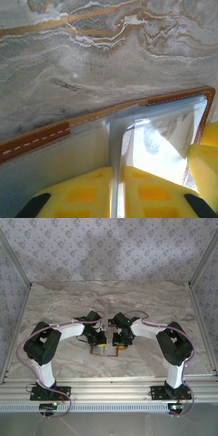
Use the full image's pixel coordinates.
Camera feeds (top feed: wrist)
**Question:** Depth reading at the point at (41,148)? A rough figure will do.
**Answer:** 7 cm

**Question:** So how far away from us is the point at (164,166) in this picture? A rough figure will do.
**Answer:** 11 cm

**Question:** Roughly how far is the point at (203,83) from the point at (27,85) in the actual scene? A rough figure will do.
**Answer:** 10 cm

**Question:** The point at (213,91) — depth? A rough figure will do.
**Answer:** 12 cm

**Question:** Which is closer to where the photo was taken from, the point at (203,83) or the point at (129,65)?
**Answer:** the point at (129,65)

